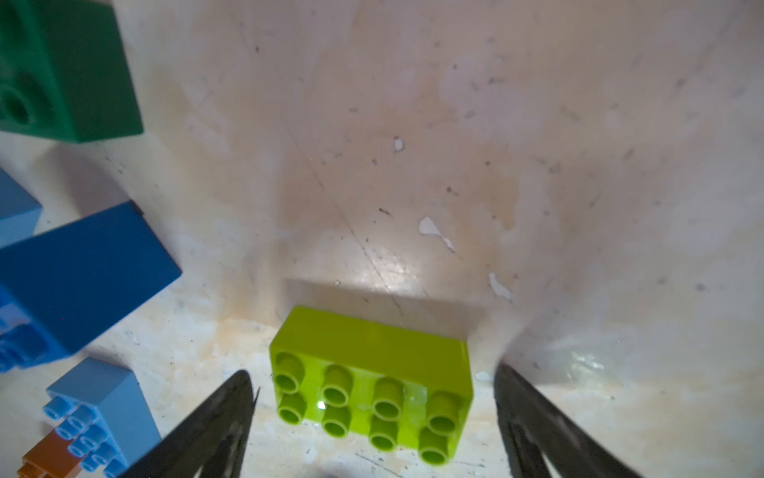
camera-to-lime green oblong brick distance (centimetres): 8.3
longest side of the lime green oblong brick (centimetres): 6.5
